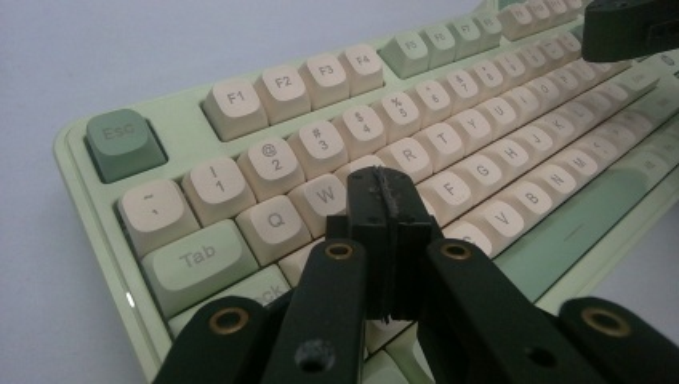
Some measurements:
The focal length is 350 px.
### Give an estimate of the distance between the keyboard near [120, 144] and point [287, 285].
roughly 6.5 cm

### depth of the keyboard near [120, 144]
roughly 10.2 cm

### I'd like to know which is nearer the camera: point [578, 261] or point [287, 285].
point [287, 285]

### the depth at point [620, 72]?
roughly 20.4 cm

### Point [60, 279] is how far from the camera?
roughly 11.5 cm

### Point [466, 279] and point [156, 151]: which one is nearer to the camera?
point [466, 279]

